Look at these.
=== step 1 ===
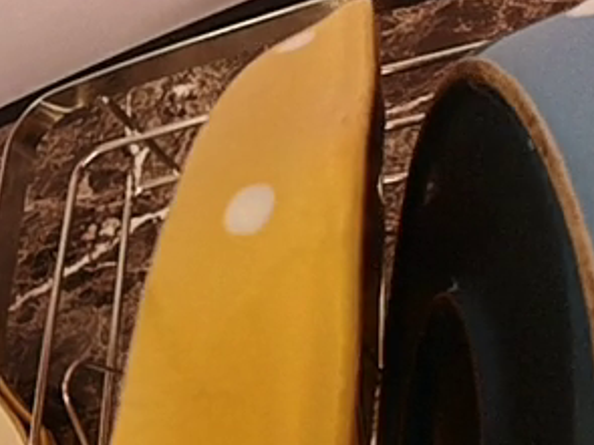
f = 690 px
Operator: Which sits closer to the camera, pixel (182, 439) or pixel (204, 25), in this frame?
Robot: pixel (182, 439)
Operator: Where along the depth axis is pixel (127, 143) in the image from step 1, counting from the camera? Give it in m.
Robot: 0.363
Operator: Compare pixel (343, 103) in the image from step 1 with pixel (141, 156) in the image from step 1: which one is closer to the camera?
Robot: pixel (343, 103) in the image from step 1
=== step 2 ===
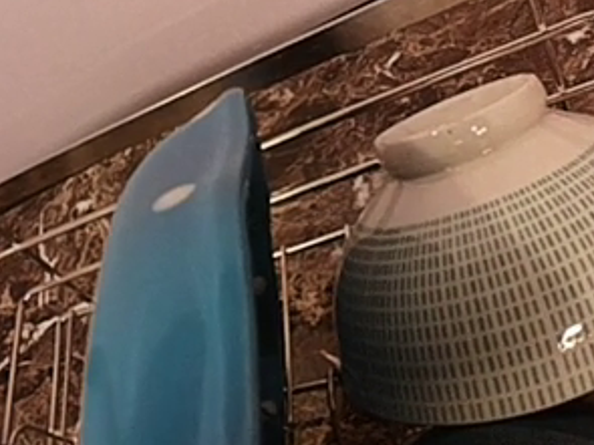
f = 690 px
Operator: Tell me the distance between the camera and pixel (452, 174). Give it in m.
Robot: 0.163
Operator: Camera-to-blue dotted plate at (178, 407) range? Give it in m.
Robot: 0.081
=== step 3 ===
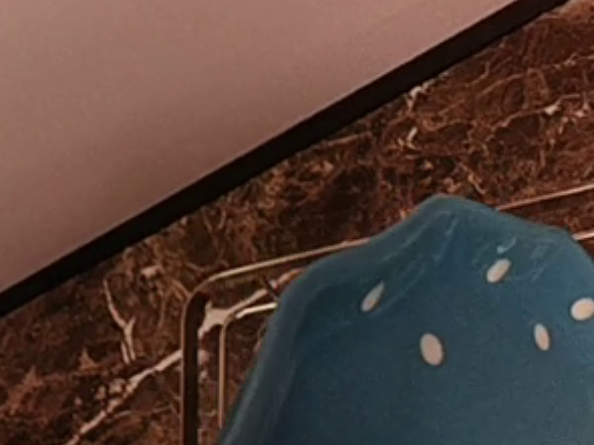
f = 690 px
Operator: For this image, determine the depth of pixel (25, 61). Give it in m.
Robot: 0.377
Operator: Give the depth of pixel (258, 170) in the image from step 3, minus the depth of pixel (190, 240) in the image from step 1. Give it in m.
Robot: 0.418
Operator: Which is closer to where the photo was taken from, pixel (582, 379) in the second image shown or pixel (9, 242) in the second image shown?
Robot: pixel (582, 379) in the second image shown
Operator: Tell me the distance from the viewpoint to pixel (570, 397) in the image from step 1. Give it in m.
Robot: 0.067
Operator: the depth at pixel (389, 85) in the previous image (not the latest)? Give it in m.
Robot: 0.336
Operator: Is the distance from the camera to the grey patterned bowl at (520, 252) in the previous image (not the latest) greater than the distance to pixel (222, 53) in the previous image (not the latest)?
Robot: No
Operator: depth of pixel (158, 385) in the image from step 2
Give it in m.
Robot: 0.083
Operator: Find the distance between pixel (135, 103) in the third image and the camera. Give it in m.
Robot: 0.437
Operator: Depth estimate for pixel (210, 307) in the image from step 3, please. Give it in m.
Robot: 0.453
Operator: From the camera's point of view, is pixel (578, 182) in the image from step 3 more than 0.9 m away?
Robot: No
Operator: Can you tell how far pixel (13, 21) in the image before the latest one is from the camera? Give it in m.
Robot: 0.358
